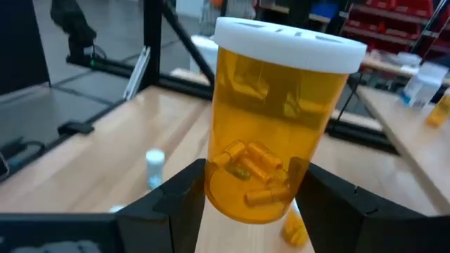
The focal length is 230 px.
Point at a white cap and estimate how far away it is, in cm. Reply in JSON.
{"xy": [282, 45], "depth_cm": 5.8}
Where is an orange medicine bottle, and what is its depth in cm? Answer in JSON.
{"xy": [286, 65], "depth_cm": 5.9}
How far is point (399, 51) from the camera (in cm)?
351.9
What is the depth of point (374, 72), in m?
2.339
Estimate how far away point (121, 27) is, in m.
3.963
